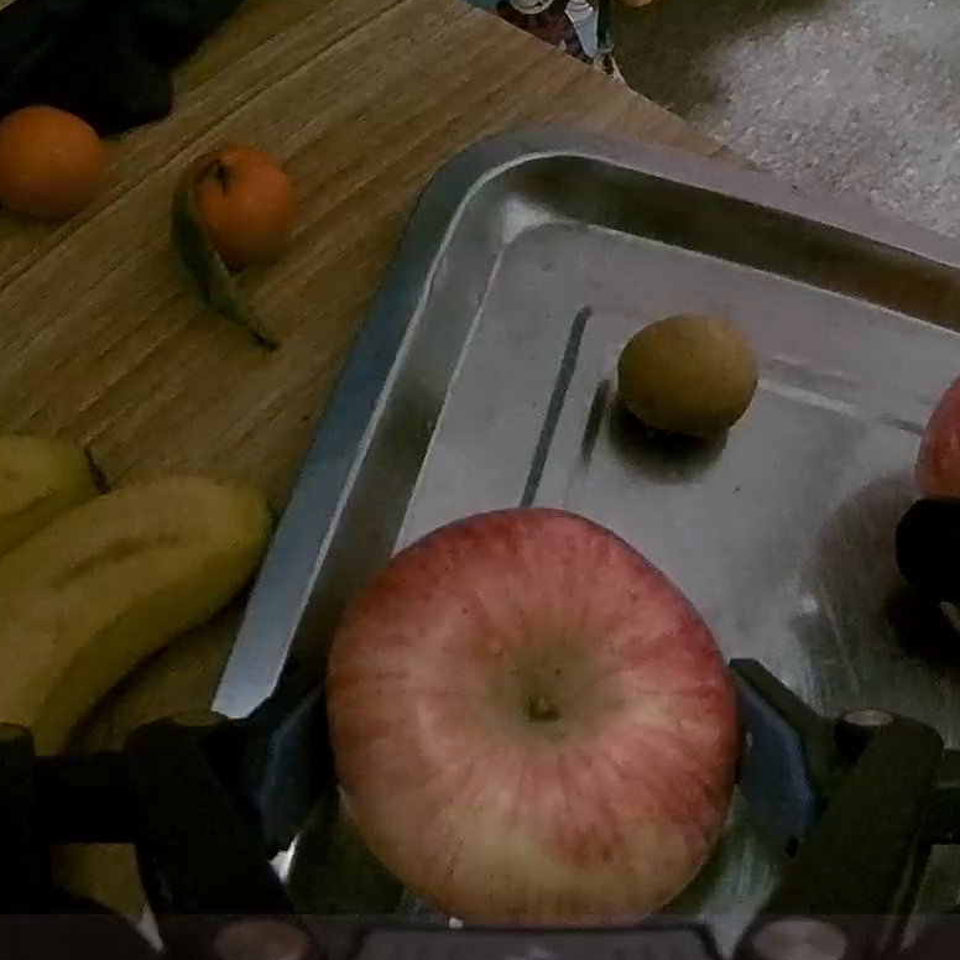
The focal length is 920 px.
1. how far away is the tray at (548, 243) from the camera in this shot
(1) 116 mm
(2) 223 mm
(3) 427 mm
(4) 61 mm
(2)
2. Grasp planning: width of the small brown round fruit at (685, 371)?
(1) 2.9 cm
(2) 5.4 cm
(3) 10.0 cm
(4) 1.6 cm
(1)
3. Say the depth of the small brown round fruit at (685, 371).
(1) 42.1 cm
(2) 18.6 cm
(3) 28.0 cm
(2)
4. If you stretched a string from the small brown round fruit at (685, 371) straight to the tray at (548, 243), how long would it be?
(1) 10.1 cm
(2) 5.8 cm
(2)
